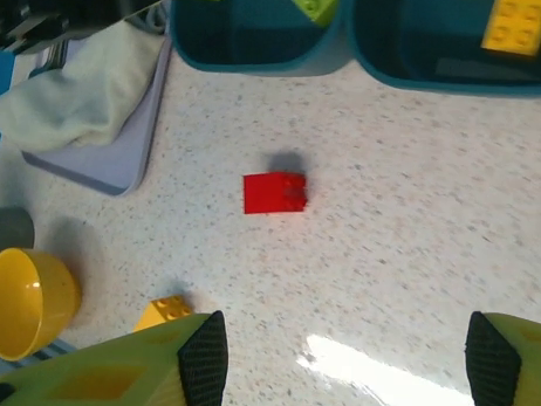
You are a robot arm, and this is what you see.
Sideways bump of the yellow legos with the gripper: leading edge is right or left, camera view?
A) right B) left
A
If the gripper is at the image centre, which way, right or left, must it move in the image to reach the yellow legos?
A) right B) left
A
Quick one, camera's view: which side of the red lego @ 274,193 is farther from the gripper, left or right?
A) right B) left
B
